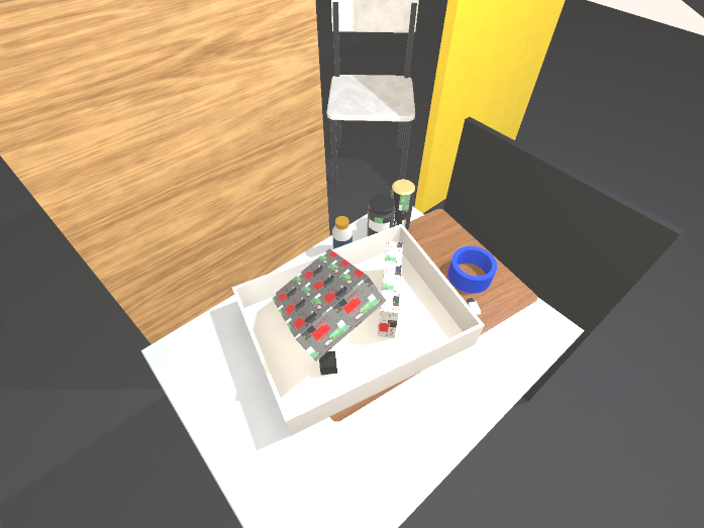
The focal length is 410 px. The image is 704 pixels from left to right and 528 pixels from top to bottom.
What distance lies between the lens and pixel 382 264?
958 mm

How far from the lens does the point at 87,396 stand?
1.59m

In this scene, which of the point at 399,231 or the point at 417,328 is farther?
the point at 399,231

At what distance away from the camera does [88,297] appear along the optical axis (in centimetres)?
188.9

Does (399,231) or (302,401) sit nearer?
(302,401)

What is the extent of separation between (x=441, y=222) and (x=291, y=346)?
49.9 cm

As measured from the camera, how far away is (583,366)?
5.485 feet

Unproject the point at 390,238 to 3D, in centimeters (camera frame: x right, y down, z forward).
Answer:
(8.9, -5.8, 94.9)

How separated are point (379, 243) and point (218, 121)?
1.645 feet

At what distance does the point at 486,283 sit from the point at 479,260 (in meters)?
0.07

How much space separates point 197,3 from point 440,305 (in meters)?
0.80

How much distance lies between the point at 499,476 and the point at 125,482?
1292 mm

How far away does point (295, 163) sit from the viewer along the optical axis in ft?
4.16

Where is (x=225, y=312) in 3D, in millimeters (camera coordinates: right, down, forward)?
(-271, 104, 878)

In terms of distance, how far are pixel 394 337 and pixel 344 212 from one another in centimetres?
148.4

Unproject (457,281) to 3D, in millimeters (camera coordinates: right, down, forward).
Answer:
(232, 38, 903)

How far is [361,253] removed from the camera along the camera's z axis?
0.94m

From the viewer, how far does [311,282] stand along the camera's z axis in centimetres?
78.5

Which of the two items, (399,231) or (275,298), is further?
(399,231)

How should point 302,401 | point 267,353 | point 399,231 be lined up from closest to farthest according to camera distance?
point 302,401, point 267,353, point 399,231

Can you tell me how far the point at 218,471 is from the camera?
2.226 ft

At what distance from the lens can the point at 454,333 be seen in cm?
84.1

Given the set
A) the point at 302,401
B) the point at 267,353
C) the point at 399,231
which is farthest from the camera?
the point at 399,231
